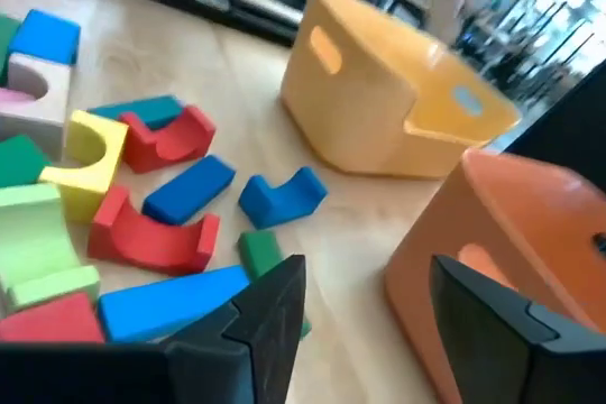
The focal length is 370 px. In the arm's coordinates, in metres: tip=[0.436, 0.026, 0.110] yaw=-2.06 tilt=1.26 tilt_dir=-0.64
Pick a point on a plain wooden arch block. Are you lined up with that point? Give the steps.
Plain wooden arch block: pixel (39, 77)
Spot straight below the gripper: below the picture
Offset right in the picture ≈ -0.173 m
Offset up in the picture ≈ 0.144 m
Picture right, in the arm's axes = (cos(yaw), sin(yaw)) = (cos(-2.06), sin(-2.06)) = (-0.470, -0.883)
Picture up, in the arm's axes = (-sin(yaw), cos(yaw)) = (0.883, -0.470)
Move = offset right · picture right + offset up · picture up = -0.173 · (-0.470, -0.883) + 0.144 · (0.883, -0.470) = (0.208, 0.085) m
Goal = tip + move = (0.436, 0.026) + (0.208, 0.085) = (0.644, 0.111) m
Distance to move = √(0.208² + 0.085²) = 0.225 m
Lined up (within 0.02 m)? 0.225 ≥ 0.02, so no
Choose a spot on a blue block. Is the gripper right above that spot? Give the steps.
Blue block: pixel (271, 205)
Spot straight below the gripper: below the picture
Offset right in the picture ≈ -0.016 m
Offset up in the picture ≈ 0.119 m
Picture right, in the arm's axes = (cos(yaw), sin(yaw)) = (cos(-2.06), sin(-2.06)) = (-0.470, -0.883)
Picture up, in the arm's axes = (-sin(yaw), cos(yaw)) = (0.883, -0.470)
Move = offset right · picture right + offset up · picture up = -0.016 · (-0.470, -0.883) + 0.119 · (0.883, -0.470) = (0.113, -0.042) m
Goal = tip + move = (0.436, 0.026) + (0.113, -0.042) = (0.549, -0.016) m
Distance to move = √(0.113² + (-0.042)²) = 0.121 m
Lined up (within 0.02 m)? 0.121 ≥ 0.02, so no
